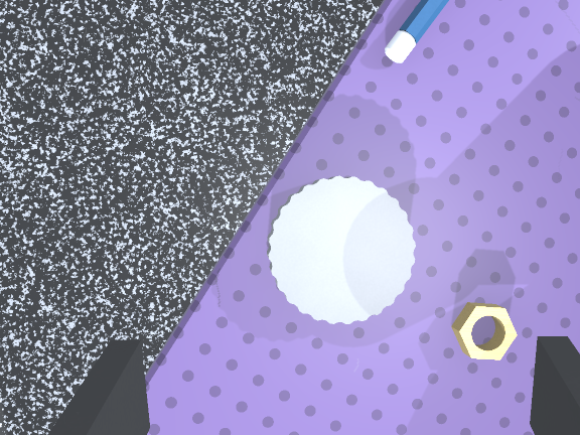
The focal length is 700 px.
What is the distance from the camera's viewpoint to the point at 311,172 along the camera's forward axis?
25.5 centimetres

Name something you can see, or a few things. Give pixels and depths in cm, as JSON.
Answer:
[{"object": "nut", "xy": [496, 340], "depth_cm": 25.7}, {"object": "cap", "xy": [340, 250], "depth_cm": 24.2}]

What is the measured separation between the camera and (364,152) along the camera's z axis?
0.256 m

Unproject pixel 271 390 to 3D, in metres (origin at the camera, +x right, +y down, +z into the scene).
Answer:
(-0.007, 0.063, 0.256)

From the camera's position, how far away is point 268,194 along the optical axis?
254 millimetres

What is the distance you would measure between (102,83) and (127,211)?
0.162 m

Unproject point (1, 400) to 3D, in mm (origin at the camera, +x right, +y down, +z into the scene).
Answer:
(-356, 226, 890)

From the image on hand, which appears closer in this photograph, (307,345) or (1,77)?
(307,345)

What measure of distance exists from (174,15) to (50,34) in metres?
0.151

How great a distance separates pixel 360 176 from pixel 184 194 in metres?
0.661

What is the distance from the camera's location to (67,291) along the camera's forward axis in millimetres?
892

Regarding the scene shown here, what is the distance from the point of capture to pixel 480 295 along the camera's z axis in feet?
0.857

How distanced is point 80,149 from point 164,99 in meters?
0.121

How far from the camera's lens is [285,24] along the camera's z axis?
2.956 ft

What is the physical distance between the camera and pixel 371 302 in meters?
0.243

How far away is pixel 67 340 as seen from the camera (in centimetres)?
89.4
